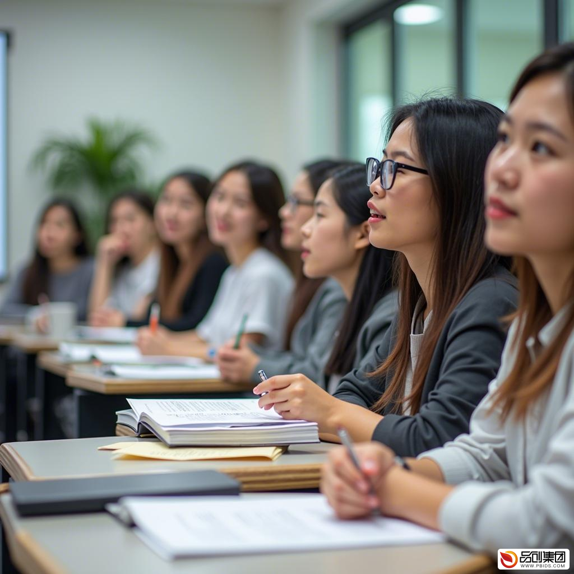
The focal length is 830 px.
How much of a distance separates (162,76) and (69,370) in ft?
13.7

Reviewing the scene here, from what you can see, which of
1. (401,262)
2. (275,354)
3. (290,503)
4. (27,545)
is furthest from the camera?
(275,354)

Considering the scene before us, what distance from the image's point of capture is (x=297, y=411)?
1.37m

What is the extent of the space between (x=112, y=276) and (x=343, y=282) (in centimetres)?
289

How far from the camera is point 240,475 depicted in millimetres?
1148

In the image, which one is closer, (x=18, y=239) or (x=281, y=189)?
(x=281, y=189)

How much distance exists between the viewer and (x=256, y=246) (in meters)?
3.37

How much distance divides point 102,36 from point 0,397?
10.0ft

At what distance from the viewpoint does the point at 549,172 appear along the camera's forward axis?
3.12 ft

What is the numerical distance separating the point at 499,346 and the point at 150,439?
1.97 feet

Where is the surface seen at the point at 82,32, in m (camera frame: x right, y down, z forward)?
(-1.52, -1.89, 6.13)

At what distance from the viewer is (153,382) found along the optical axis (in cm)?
229

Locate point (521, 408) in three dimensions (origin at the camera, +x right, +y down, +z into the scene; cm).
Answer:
(29, 15, 104)

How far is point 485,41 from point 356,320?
2.80 metres

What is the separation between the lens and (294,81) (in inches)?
239

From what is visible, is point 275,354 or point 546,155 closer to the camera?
point 546,155

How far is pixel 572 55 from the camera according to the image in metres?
0.99

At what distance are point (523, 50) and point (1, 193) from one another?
3.81 meters

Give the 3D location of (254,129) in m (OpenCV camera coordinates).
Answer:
(-0.26, -1.23, 6.45)

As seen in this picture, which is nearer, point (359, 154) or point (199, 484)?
point (199, 484)

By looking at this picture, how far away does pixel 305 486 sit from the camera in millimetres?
1181

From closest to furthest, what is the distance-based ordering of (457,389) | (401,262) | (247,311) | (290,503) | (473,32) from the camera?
(290,503)
(457,389)
(401,262)
(247,311)
(473,32)

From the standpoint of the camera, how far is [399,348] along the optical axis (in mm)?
1547
